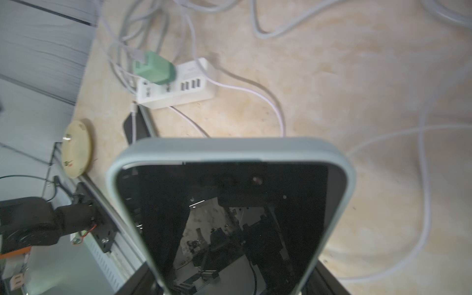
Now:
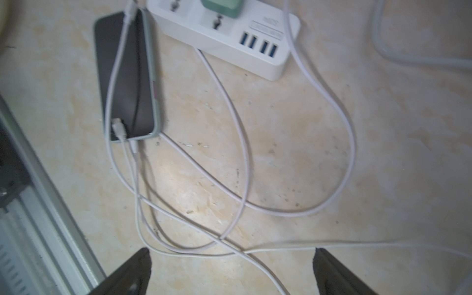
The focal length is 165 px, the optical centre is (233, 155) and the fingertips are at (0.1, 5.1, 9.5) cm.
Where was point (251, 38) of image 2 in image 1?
[186, 84]
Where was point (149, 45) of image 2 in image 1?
[147, 120]
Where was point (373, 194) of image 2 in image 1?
[309, 129]
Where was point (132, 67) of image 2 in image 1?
[143, 136]
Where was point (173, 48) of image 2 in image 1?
[159, 114]
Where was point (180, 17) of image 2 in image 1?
[152, 97]
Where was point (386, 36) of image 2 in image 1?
[266, 26]
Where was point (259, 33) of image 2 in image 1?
[188, 79]
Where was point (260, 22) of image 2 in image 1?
[187, 72]
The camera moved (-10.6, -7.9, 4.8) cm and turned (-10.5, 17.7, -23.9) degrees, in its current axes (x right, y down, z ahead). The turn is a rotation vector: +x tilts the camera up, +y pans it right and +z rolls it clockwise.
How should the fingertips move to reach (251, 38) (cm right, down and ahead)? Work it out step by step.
In image 1: (186, 84)
Lens distortion: small
With the camera's turn undone = (186, 84) rotated by (10.5, -17.7, 23.9) degrees = (166, 4)
Parallax in x = 166 - 251 = -85 px
Pixels from centre = 166 - 233 = -67 px
Depth = (focal length * move right - pixels from centre * move ahead) / parallax = (165 * (-10.6) - (-67) * 4.8) / (-85) = (-1749 - (-321.6)) / (-85) = -1427.4 / (-85) = 16.8 cm
Right of the camera ~ 1.8 cm
Down from the camera ~ -11.0 cm
Offset = (right, down, depth) - fingertips = (1.8, -11.0, 16.8) - (0.1, 5.1, 9.5) = (1.7, -16.1, 7.3) cm
Would closing now pinch that exact spot? no
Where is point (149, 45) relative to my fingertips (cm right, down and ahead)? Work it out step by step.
In image 1: (147, 120)
Lens distortion: small
With the camera's turn undone = (147, 120) rotated by (10.5, -17.7, 23.9) degrees = (95, 17)
Parallax in x = 95 - 149 = -54 px
Pixels from centre = 95 - 233 = -138 px
Depth = (focal length * move right - pixels from centre * move ahead) / parallax = (165 * (-10.6) - (-138) * 4.8) / (-54) = (-1749 - (-662.4)) / (-54) = -1086.6 / (-54) = 20.1 cm
Right of the camera ~ -10.2 cm
Down from the camera ~ -12.4 cm
Offset = (right, down, depth) - fingertips = (-10.2, -12.4, 20.1) - (0.1, 5.1, 9.5) = (-10.3, -17.5, 10.6) cm
Would closing now pinch that exact spot? no
